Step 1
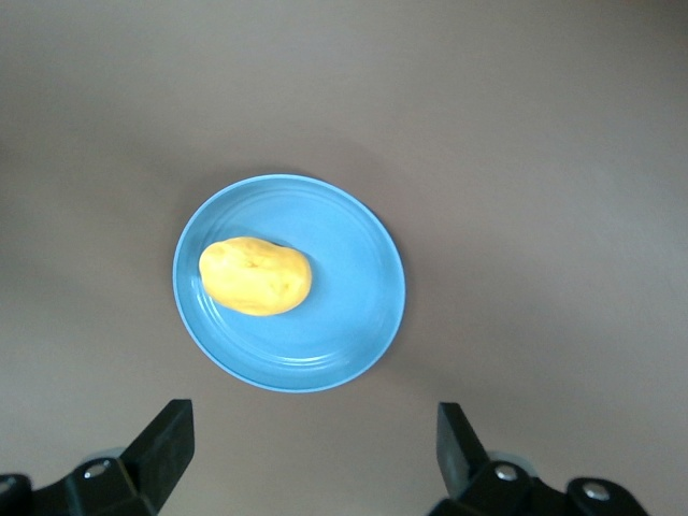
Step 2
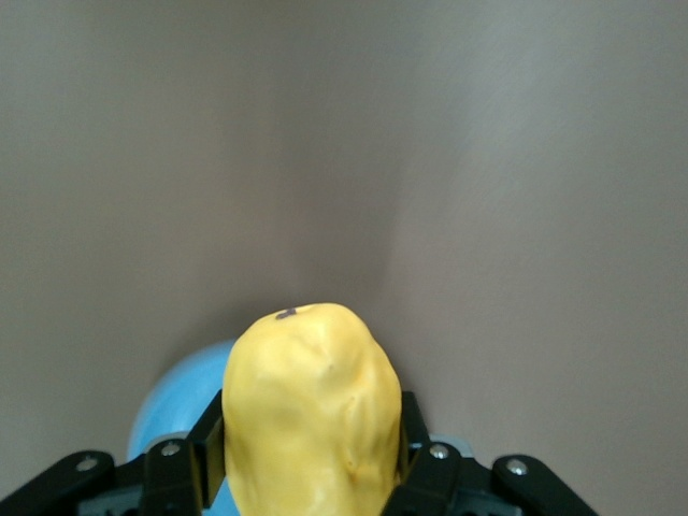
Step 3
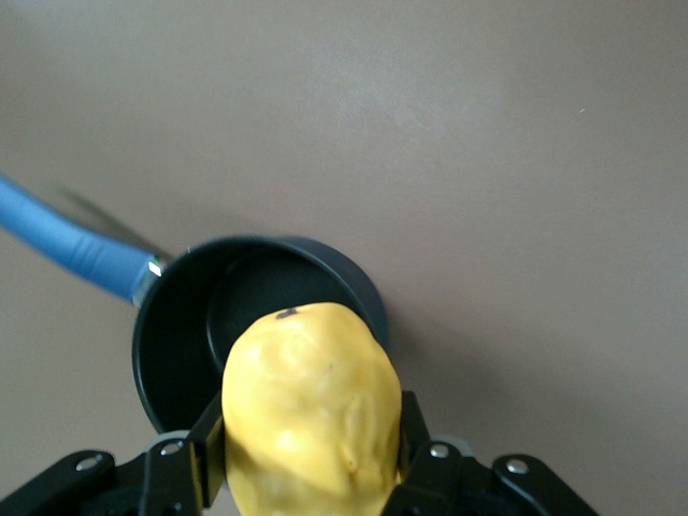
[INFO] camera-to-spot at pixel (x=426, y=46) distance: 30 centimeters
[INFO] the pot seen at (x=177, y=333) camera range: 33 centimeters
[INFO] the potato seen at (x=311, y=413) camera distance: 12 centimeters
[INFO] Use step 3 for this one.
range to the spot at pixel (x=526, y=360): 31 centimeters
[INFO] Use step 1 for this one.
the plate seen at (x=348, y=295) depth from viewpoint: 37 centimeters
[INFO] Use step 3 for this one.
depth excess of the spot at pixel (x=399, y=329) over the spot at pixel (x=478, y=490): 23 centimeters
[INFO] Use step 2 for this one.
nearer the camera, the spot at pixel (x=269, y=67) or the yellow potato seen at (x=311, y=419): The yellow potato seen at (x=311, y=419)
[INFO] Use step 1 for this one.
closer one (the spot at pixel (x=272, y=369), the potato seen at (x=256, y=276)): The potato seen at (x=256, y=276)
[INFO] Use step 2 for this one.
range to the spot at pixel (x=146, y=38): 27 centimeters
